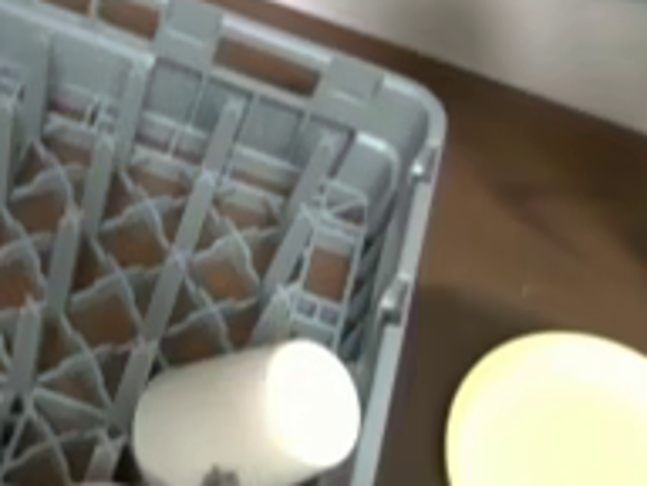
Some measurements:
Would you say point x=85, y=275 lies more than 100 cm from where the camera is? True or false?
False.
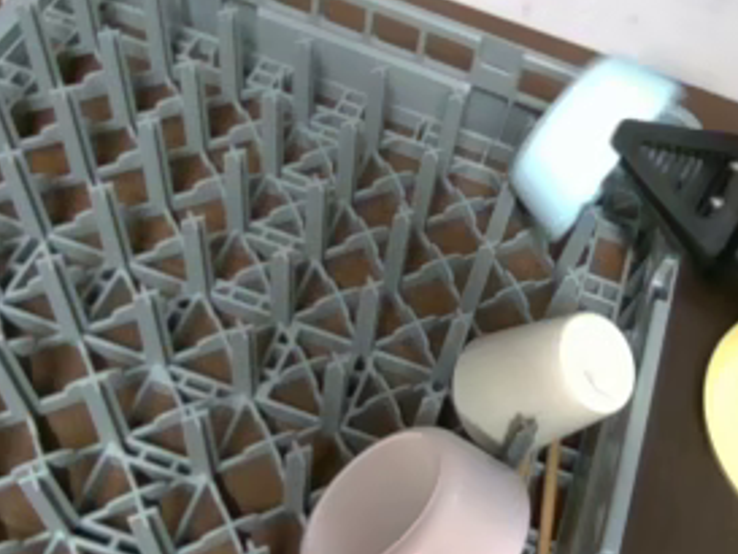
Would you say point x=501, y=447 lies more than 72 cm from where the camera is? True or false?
False.
